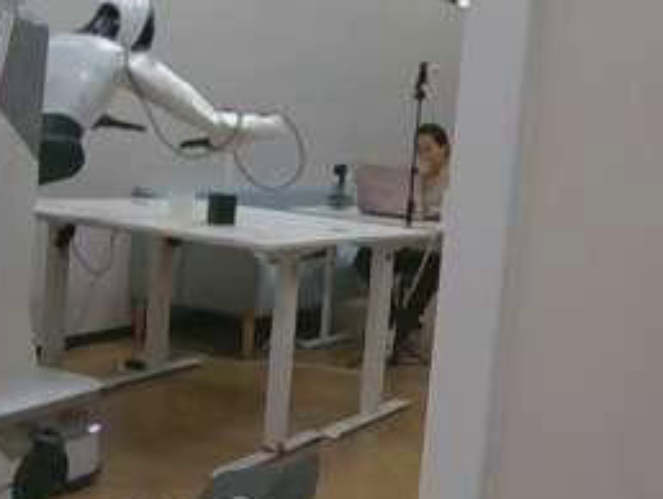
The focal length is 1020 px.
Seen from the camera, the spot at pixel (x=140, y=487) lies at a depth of 3.056 m.
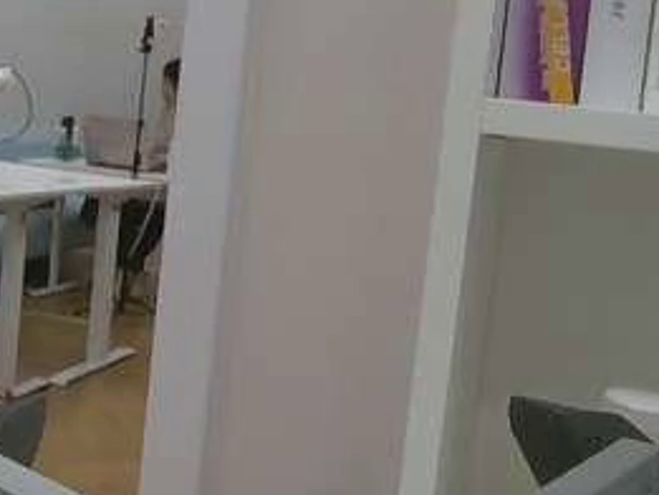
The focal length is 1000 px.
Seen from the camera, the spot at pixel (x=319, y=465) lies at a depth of 0.808 m.
